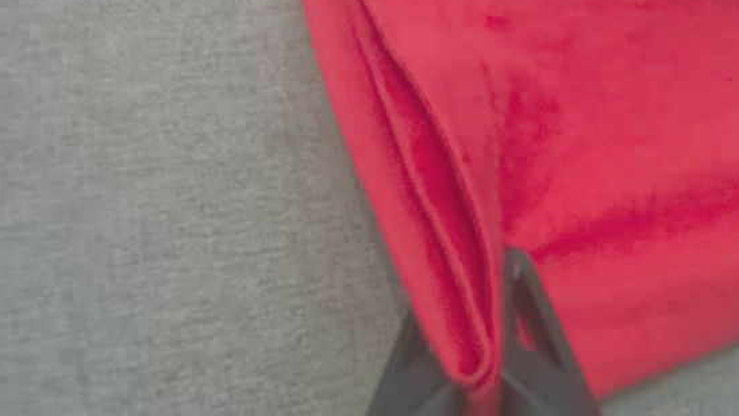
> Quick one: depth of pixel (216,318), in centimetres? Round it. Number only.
12
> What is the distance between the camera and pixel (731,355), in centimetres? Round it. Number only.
11
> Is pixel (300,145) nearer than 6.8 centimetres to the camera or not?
No.
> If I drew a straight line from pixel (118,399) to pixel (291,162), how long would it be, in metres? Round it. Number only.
0.05
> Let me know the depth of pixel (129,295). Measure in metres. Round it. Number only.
0.12
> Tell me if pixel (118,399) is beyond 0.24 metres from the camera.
No.
